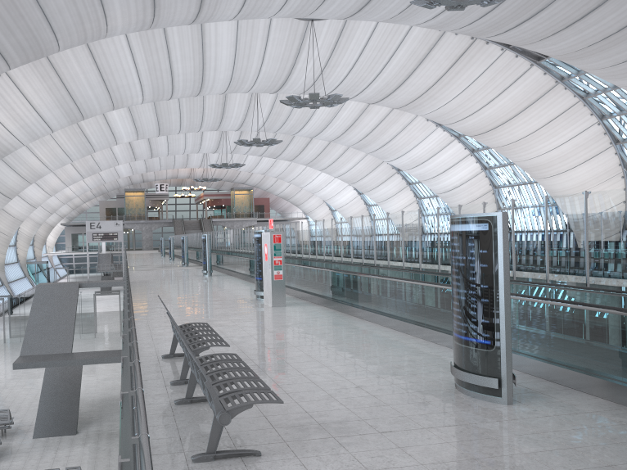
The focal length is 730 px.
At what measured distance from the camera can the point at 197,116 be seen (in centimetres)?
6355

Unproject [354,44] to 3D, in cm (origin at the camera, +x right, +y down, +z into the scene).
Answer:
(250, -1176, 4502)

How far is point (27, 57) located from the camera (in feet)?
97.0

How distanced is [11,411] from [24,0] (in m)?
15.8

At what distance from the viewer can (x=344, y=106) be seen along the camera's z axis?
2530 inches

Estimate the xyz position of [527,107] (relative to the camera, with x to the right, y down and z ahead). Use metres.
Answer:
(14.56, -8.66, 49.72)

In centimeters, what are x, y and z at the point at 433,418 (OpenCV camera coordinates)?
(110, 168, 667)

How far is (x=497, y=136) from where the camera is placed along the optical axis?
5352cm

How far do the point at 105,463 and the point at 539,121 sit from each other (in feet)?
129

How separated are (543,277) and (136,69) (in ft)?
120

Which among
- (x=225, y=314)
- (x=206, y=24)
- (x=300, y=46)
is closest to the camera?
(x=225, y=314)

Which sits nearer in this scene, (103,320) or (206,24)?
(206,24)

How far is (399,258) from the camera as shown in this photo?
666 inches

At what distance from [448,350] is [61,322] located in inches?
783

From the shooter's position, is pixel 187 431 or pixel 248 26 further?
pixel 248 26

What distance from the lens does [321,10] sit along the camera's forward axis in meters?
33.3

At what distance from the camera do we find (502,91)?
1925 inches

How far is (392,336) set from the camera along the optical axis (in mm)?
11938

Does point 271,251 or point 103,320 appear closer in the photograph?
point 271,251

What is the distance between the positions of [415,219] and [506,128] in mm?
38726

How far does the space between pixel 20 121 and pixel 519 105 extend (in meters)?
32.3

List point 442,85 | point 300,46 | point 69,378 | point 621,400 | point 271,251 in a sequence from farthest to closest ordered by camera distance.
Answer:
point 442,85
point 300,46
point 69,378
point 271,251
point 621,400

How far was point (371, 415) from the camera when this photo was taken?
6.82 m
